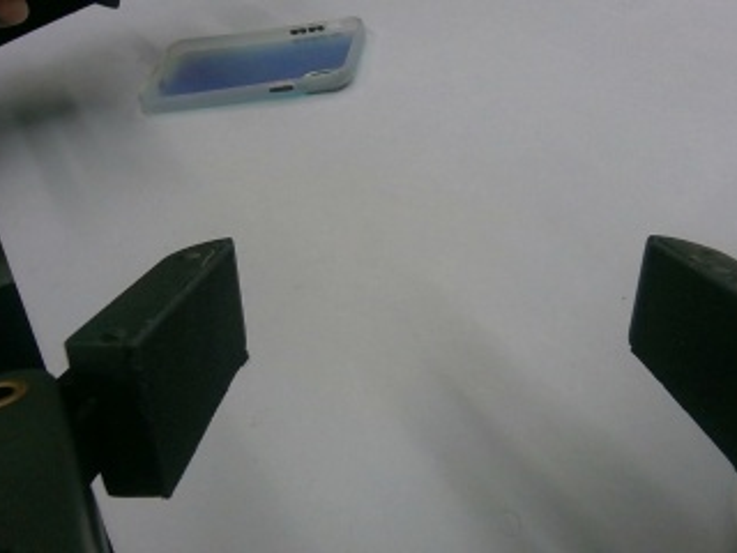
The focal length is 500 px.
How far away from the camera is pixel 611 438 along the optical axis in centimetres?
14.9

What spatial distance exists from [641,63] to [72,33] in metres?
0.455

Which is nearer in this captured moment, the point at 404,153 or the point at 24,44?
the point at 404,153

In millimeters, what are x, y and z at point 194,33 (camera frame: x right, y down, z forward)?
(-136, -191, 401)

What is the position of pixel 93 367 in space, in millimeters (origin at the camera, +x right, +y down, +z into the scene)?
(-37, 12, 70)

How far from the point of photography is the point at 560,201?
0.694 ft

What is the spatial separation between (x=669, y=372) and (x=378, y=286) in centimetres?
12.9

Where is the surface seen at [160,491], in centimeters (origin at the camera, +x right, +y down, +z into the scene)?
(-3.1, 3.2, 7.6)

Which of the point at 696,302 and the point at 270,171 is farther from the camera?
the point at 270,171

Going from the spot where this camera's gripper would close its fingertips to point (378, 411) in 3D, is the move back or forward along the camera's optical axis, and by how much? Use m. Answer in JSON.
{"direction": "forward", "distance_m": 0.063}

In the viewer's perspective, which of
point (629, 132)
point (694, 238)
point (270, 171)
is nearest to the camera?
point (694, 238)

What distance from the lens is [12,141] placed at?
35.7 cm

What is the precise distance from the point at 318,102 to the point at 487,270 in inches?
6.52

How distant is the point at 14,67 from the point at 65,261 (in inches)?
10.52

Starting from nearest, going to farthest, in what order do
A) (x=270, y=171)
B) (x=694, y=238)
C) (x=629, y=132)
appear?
1. (x=694, y=238)
2. (x=629, y=132)
3. (x=270, y=171)

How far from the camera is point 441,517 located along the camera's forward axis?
14.8 cm

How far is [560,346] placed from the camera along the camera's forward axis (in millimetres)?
171

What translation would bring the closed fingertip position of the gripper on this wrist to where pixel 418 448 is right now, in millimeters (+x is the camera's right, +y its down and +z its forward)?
(0, 50, 51)

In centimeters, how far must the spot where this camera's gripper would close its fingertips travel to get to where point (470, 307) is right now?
8.2

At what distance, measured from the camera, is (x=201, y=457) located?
181 millimetres

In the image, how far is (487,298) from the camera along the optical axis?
7.52 inches

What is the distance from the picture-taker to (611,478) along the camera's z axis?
142mm

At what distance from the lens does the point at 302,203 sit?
0.250m

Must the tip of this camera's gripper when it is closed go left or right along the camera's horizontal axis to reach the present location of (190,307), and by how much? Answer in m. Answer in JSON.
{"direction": "left", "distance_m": 0.045}

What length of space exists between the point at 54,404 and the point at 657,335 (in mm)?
98

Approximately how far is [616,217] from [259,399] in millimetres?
159

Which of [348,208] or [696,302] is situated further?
[348,208]
